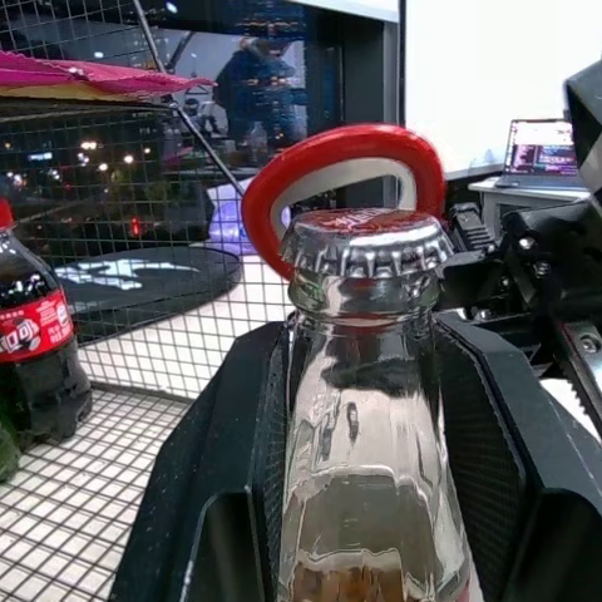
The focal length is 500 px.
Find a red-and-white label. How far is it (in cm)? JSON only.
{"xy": [28, 331], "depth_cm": 29.1}
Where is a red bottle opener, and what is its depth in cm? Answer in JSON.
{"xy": [345, 156], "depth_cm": 9.5}
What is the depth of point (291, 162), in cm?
9.6
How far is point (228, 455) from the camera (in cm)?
6.1
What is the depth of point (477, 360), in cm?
7.9
